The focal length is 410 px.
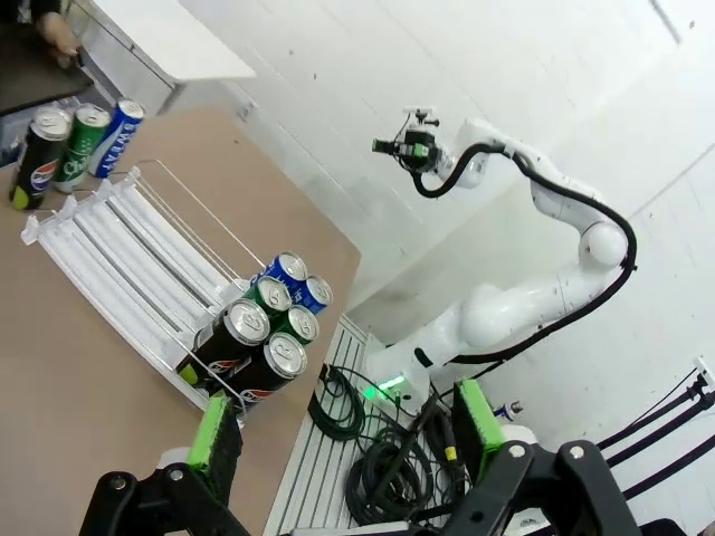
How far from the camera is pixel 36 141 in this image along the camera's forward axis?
344 millimetres

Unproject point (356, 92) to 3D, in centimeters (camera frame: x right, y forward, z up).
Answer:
(0.8, 178.0, 85.0)

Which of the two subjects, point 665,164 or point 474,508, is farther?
point 665,164

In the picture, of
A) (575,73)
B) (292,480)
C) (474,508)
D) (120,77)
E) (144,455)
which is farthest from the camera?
(120,77)

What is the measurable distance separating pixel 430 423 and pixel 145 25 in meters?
1.501

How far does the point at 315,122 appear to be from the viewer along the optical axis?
1880 millimetres

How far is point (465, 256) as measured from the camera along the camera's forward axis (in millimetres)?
2026

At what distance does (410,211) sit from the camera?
1.986 metres

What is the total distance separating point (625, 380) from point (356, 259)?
2248 mm

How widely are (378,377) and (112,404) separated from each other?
72.6 cm

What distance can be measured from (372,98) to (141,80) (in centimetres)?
139.0

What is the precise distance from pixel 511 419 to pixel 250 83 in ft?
6.128

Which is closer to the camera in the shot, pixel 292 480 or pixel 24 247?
pixel 24 247

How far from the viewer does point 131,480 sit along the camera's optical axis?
9.4 cm

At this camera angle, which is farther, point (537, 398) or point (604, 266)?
point (537, 398)

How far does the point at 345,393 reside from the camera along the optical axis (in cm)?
93.4

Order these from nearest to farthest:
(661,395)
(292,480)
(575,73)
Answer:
(292,480)
(575,73)
(661,395)

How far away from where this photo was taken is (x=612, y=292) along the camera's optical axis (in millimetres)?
703

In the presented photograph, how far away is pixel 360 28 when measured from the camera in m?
1.646

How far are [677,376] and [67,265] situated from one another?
125.96 inches

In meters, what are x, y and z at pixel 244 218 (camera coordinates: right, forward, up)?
(-0.225, 0.792, 0.109)

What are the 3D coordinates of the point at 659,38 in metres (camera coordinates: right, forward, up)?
(1.512, 1.335, 1.163)

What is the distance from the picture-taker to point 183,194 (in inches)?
27.09
